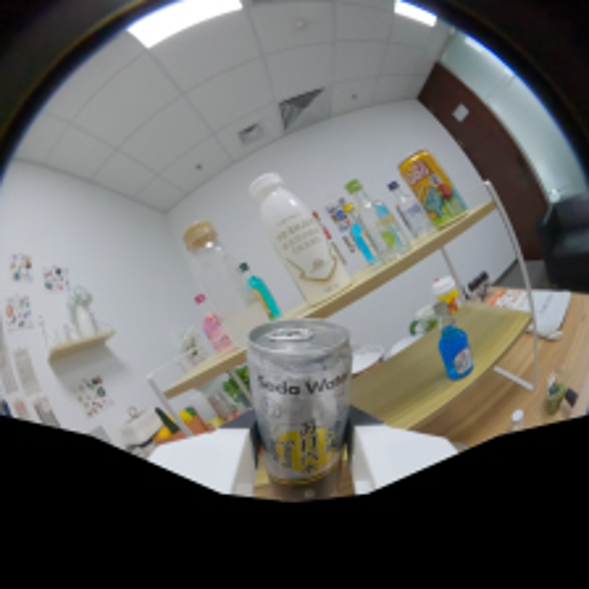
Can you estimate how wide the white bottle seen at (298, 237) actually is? About 49 mm.
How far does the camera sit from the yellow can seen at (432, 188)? About 203 mm.
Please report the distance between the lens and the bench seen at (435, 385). About 238 mm.
